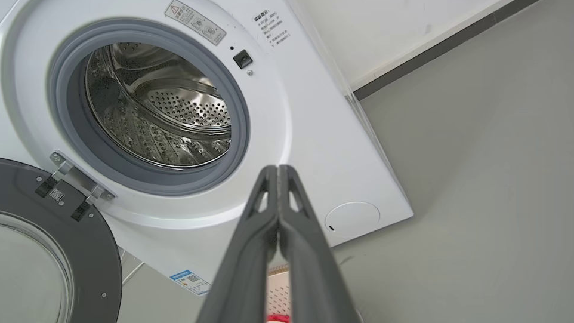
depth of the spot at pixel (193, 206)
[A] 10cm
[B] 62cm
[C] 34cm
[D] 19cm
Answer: [B]
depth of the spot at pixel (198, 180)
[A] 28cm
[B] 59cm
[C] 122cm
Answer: [B]
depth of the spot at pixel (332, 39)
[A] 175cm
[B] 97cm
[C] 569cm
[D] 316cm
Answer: [B]
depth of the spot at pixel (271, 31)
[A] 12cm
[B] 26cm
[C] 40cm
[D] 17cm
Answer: [C]
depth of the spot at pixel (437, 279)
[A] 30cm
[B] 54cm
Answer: [B]
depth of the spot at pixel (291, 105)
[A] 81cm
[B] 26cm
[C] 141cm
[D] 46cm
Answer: [D]
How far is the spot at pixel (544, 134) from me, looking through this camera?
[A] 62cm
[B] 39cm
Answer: [A]
